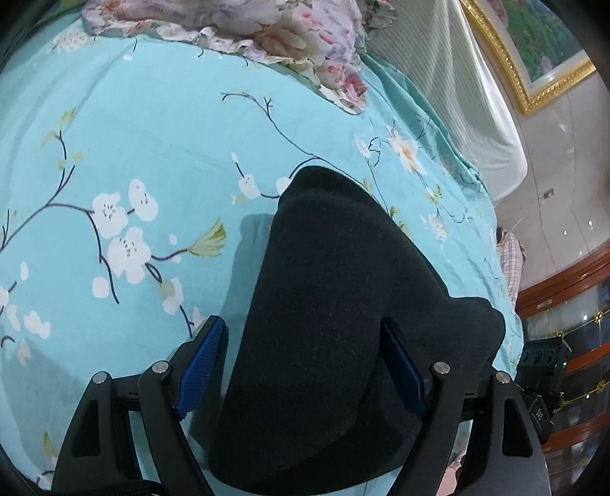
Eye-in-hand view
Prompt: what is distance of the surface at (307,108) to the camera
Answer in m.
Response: 0.234 metres.

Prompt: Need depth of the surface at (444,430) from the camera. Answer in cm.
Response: 4.2 centimetres.

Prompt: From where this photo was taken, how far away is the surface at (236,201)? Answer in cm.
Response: 14.6 centimetres.

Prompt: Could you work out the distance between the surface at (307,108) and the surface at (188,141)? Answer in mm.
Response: 159 millimetres.

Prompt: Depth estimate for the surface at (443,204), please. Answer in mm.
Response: 383 millimetres.

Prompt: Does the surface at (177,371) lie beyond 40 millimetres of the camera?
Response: Yes.

